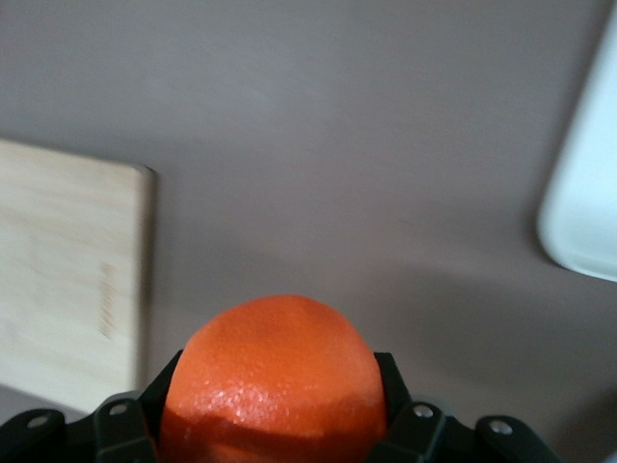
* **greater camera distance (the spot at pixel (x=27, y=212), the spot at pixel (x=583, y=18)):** The spot at pixel (x=27, y=212).
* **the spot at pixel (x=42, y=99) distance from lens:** 32.3 cm.
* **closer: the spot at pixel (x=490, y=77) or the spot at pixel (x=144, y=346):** The spot at pixel (x=490, y=77).
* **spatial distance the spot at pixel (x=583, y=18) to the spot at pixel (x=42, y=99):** 39.6 cm.
